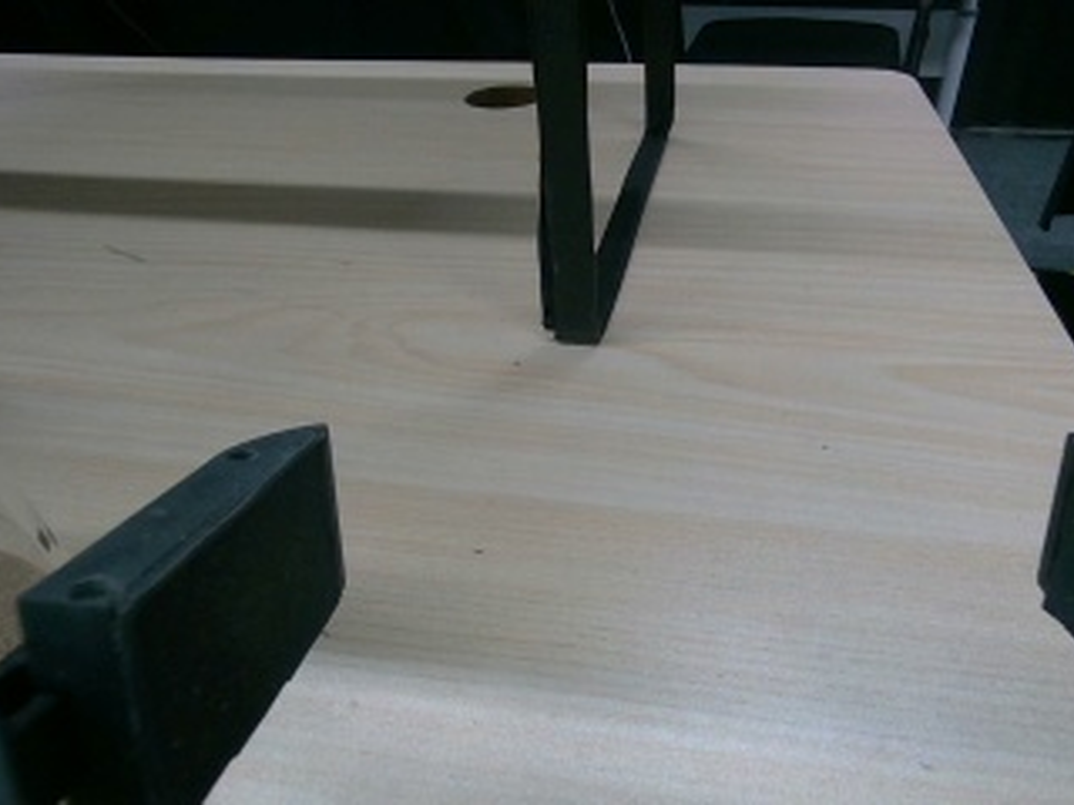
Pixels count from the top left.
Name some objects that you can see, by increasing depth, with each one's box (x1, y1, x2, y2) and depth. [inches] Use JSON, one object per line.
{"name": "black metal stand", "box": [530, 0, 681, 345], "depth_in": 8.3}
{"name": "black chair", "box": [685, 0, 933, 77], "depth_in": 54.1}

